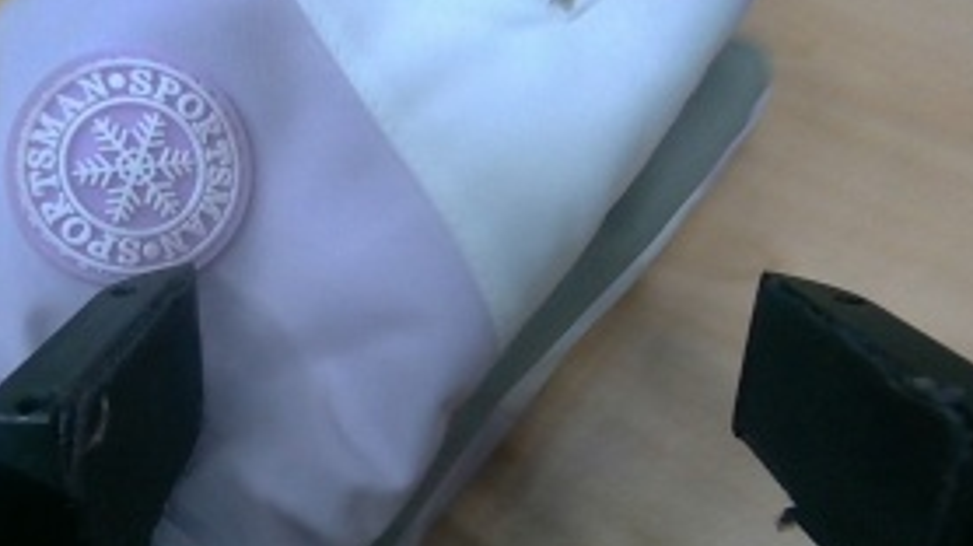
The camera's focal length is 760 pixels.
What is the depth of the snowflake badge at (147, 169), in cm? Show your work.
True size ≈ 2.7 cm
Edge pixels: (12, 169), (246, 169)
Size in the image = 246 − 12 = 234 px
Depth = focal length × true size ÷ size in the image = 760 × 2.7 ÷ 234 = 8.8 cm
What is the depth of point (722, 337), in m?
0.150
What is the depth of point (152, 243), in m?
0.094
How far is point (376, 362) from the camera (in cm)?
9.6
